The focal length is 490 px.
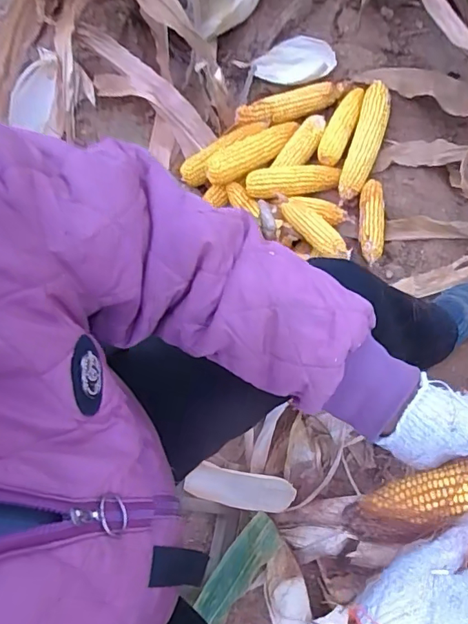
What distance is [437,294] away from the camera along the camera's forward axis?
79.6cm

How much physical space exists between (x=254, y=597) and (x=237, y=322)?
2.080ft

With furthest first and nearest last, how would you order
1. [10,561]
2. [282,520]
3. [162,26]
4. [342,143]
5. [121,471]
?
[162,26]
[342,143]
[282,520]
[121,471]
[10,561]

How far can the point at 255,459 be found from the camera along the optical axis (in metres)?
0.802

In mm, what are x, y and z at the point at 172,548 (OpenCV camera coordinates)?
(-50, 201, 387)

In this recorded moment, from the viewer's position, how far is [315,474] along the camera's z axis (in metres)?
0.837

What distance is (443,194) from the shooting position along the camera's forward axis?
0.908 metres

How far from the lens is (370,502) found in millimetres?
355

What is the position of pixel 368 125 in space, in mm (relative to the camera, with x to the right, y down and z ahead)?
(264, -325, 970)

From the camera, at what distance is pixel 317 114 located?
1043 mm

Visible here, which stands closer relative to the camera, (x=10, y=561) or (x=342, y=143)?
(x=10, y=561)

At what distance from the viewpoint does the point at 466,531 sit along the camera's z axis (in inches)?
11.54

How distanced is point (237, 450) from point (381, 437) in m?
0.572

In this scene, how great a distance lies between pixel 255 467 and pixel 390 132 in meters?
0.666

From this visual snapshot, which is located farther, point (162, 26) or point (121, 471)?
point (162, 26)

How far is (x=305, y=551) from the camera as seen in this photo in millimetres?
736

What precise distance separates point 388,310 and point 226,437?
226 mm

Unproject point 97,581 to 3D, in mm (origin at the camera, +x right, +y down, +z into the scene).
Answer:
(-67, 136, 234)

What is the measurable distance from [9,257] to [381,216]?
76.1cm

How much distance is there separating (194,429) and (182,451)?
2.7 centimetres

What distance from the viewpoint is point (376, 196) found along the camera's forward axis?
0.913 m

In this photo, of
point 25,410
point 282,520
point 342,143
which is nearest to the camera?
point 25,410

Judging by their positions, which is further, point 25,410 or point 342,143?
point 342,143
